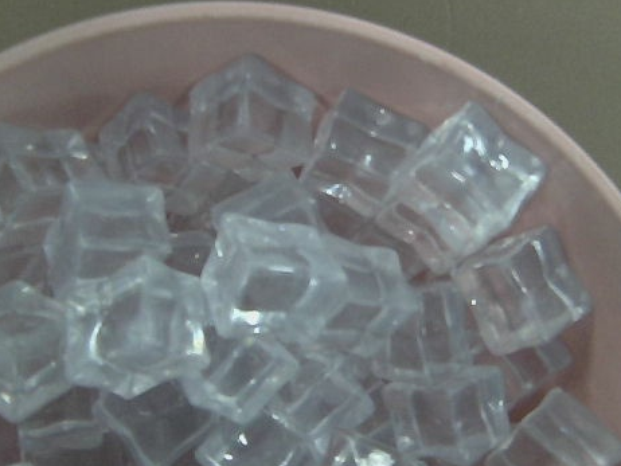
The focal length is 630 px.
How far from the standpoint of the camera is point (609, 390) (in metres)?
0.15

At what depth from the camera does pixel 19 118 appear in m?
0.14

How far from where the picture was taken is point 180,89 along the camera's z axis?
0.493 feet

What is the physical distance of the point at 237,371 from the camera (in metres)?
0.15

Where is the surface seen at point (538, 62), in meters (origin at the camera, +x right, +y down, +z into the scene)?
(0.087, -0.065, 0.238)

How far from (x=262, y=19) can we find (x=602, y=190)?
8.3 centimetres

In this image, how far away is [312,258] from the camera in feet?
0.49

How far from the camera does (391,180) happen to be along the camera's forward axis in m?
0.15

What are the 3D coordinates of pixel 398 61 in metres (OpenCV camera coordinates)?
(0.020, -0.038, 0.140)

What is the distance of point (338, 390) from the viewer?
15.7 centimetres

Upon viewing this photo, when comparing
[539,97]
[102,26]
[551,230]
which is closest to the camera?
[102,26]

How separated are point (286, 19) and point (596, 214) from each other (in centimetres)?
8.2

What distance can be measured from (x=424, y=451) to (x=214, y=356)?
2.36 inches

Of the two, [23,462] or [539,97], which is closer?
[23,462]

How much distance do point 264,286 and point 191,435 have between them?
43 millimetres

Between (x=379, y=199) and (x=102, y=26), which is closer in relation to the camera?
(x=102, y=26)

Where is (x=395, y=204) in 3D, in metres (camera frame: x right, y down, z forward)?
(0.021, -0.007, 0.156)

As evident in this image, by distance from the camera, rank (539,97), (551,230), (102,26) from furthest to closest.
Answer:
(539,97), (551,230), (102,26)

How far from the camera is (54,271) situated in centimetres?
14.9

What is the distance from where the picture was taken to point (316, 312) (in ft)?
0.49

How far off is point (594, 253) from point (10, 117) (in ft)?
0.45

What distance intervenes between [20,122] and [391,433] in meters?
0.12

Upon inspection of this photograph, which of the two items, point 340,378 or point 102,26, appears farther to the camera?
point 340,378
